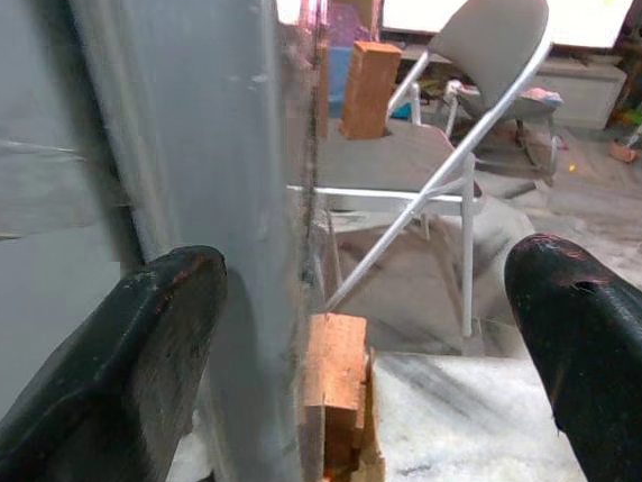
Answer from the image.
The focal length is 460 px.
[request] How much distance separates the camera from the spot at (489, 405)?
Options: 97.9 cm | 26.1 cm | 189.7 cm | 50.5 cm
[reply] 97.9 cm
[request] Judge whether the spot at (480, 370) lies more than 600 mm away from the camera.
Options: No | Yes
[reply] Yes
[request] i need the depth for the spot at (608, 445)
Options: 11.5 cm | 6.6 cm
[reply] 6.6 cm
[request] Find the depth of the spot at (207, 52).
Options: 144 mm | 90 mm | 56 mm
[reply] 90 mm
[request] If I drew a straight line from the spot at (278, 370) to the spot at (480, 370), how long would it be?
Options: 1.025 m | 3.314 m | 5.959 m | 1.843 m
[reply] 1.025 m
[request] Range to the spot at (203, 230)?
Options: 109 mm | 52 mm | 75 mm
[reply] 109 mm
